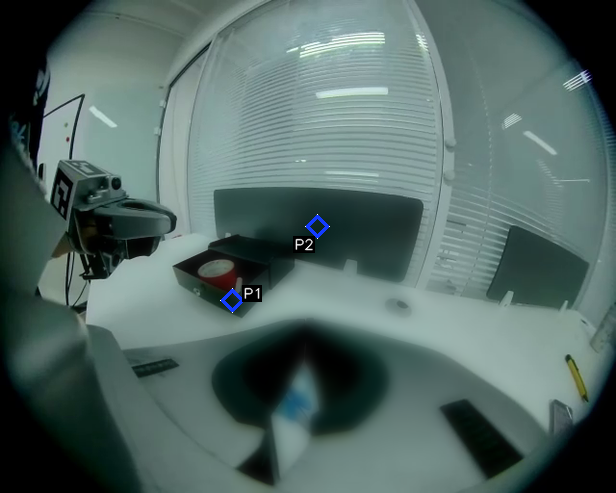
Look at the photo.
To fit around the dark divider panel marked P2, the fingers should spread 232 millimeters.
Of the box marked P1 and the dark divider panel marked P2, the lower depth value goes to the box.
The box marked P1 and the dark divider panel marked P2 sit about 299 millimeters from each other.
